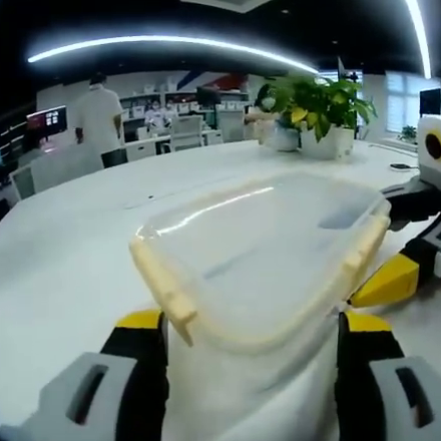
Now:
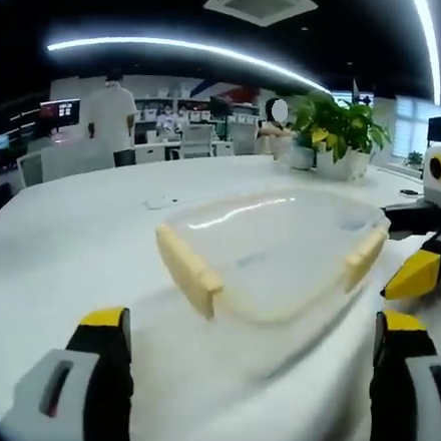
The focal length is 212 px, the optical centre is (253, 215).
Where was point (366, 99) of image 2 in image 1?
[353, 76]
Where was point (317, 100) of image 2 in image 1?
[295, 80]
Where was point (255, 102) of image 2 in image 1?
[243, 88]
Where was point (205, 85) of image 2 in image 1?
[192, 76]
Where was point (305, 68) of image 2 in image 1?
[290, 50]
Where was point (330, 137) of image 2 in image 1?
[310, 116]
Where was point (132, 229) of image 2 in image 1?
[111, 228]
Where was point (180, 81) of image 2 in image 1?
[166, 75]
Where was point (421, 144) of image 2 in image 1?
[414, 118]
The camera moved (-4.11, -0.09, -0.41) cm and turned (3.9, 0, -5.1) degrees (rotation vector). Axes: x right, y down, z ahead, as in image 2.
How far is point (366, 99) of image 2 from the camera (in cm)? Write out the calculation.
Match in image 1: (353, 76)
Lens distortion: too large to triangulate
Estimated depth ≈ 178.8 cm
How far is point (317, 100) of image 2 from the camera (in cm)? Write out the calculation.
Match in image 1: (295, 80)
Lens distortion: too large to triangulate
Estimated depth ≈ 60.2 cm
